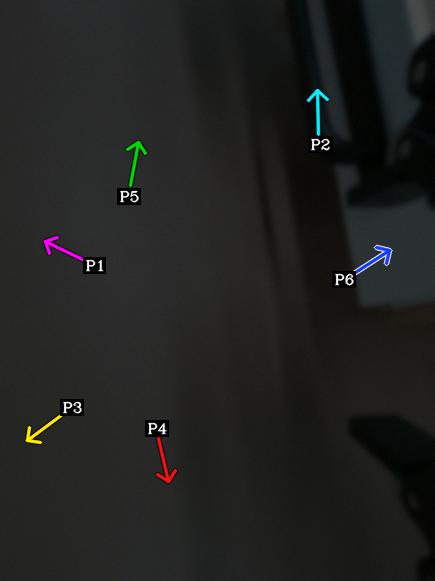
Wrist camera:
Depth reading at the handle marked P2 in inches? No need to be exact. 8
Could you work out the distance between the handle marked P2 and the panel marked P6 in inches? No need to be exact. 4
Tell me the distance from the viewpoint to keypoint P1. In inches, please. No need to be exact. 11
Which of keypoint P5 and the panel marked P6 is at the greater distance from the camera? keypoint P5
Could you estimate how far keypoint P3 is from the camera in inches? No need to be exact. 10
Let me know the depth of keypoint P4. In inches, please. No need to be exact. 11
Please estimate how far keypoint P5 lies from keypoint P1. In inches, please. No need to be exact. 5
